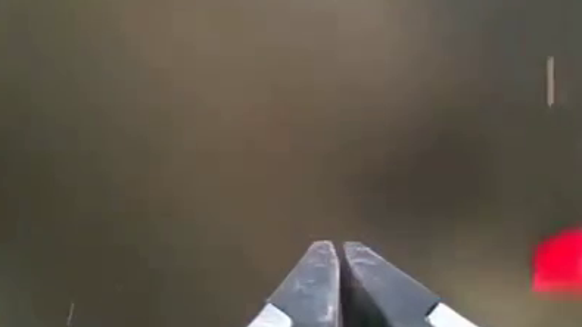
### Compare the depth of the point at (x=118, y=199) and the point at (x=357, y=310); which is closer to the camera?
point at (x=357, y=310)

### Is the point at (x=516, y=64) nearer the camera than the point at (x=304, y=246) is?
Yes.

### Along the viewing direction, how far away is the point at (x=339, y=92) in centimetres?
18.2

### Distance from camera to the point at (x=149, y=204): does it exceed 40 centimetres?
No.

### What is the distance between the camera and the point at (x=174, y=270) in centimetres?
20.9

